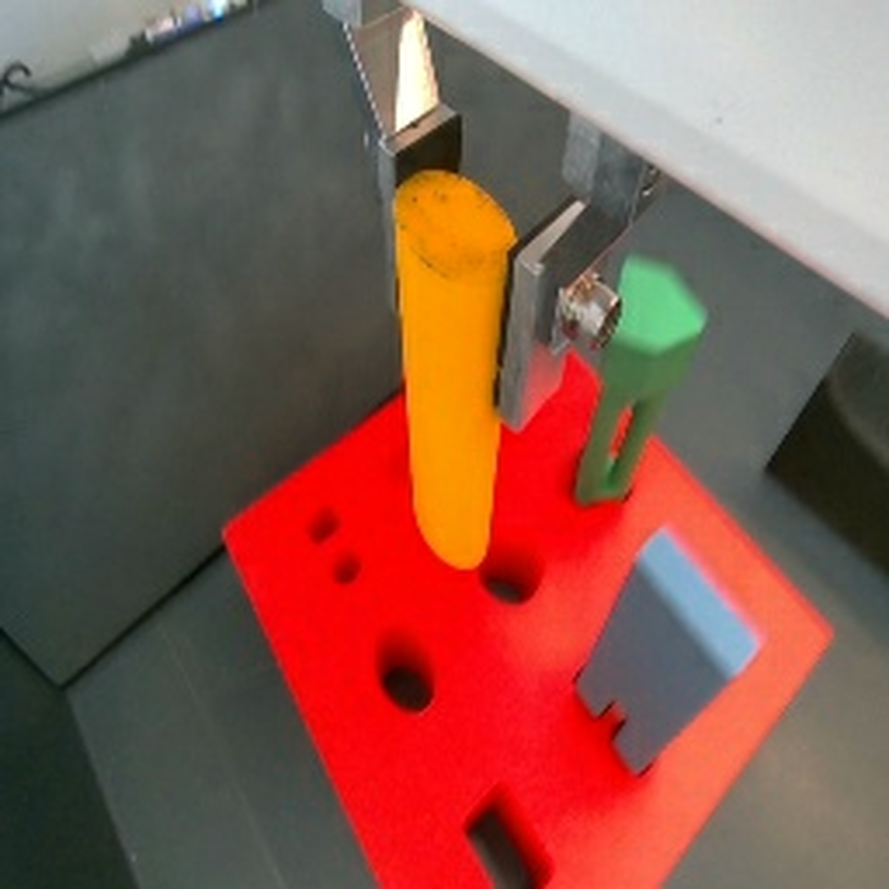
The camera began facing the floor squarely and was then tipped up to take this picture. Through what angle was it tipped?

37 degrees

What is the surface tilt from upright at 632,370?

2 degrees

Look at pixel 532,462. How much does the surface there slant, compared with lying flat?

1 degree

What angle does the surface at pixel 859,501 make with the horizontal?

89 degrees

